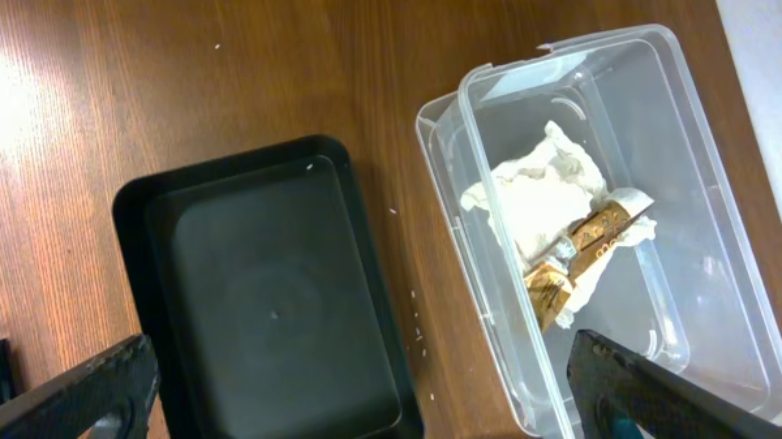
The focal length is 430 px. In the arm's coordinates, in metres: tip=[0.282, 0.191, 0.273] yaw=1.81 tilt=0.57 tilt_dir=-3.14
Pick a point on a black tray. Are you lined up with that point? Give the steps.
Black tray: pixel (260, 291)
Spot straight below the gripper: (318, 274)
Offset right in the picture ≈ -0.050 m
Offset up in the picture ≈ -0.015 m
Picture right, in the arm's axes = (cos(yaw), sin(yaw)) = (cos(1.81), sin(1.81)) = (-0.237, 0.972)
Picture up, in the arm's axes = (-sin(yaw), cos(yaw)) = (-0.972, -0.237)
Move = offset right · picture right + offset up · picture up = -0.050 · (-0.237, 0.972) + (-0.015) · (-0.972, -0.237) = (0.026, -0.045) m
Goal = tip + move = (0.282, 0.191) + (0.026, -0.045) = (0.308, 0.146) m
Length of the move = √(0.026² + (-0.045)²) = 0.052 m
Lined up (within 0.02 m)? 0.052 ≥ 0.02, so no
